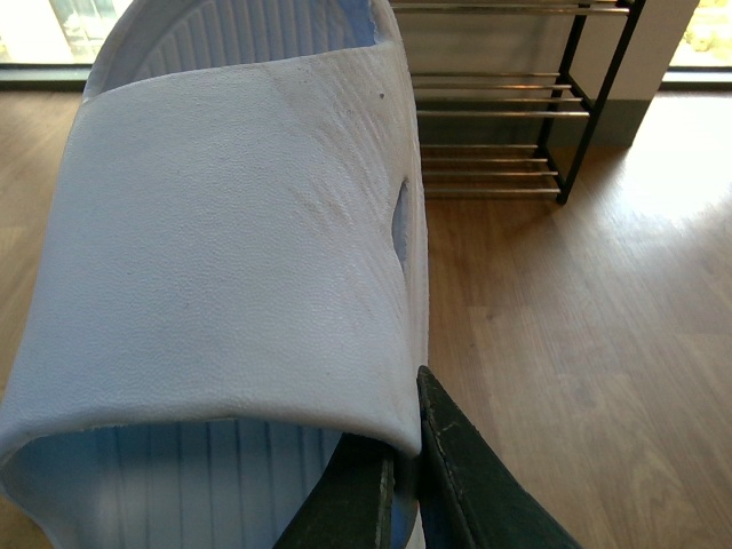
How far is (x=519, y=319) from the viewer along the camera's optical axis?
68.7cm

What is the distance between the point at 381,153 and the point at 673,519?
23.85 inches

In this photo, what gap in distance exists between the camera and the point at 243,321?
64 millimetres

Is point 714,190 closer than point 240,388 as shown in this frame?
No

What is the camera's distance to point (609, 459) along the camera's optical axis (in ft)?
1.784

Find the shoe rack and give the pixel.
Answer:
(515, 114)

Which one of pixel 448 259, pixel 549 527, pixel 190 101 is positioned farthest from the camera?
pixel 448 259

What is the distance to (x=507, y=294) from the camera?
2.362 feet

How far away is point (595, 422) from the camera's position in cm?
57.6

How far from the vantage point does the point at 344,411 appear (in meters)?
0.066

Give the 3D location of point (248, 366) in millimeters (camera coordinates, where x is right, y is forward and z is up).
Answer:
(-16, 62, -12)

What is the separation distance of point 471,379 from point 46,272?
23.21 inches

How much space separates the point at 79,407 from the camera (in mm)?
62

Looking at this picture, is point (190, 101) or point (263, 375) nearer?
point (263, 375)

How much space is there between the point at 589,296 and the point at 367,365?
0.739 metres

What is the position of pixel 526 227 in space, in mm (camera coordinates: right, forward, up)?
(292, 827, 96)

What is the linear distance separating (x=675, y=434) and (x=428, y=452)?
2.111 ft

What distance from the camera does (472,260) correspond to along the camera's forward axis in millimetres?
769
